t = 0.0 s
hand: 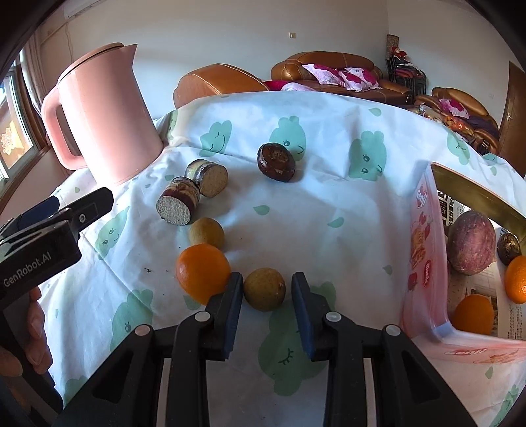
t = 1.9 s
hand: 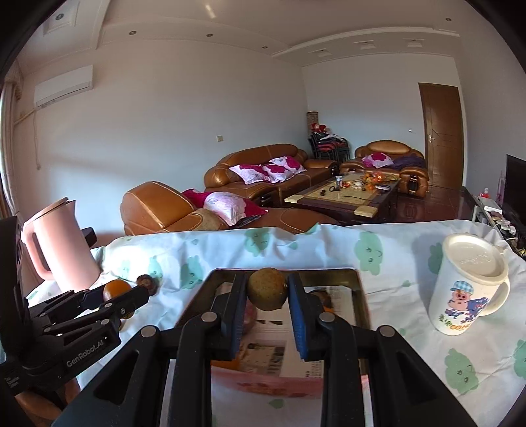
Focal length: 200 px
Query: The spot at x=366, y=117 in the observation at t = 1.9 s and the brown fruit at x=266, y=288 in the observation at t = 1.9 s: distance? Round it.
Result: about 443 centimetres
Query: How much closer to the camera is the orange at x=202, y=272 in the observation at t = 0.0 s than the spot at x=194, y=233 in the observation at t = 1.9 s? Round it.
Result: 25 centimetres
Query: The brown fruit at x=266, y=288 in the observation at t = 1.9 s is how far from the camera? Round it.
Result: about 11 centimetres
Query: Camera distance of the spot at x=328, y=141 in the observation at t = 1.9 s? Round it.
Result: about 361 centimetres
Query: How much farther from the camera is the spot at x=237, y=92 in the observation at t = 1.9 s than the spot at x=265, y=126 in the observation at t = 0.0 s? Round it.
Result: 249 centimetres
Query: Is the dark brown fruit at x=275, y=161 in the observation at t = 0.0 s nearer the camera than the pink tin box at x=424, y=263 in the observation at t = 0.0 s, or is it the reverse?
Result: the pink tin box
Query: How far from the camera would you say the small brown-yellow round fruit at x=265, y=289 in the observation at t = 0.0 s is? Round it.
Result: about 11 centimetres
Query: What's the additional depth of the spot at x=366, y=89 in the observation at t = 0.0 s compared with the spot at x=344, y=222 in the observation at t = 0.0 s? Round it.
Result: about 170 centimetres
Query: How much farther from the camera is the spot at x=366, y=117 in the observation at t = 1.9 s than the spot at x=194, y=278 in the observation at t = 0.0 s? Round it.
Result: 320 centimetres
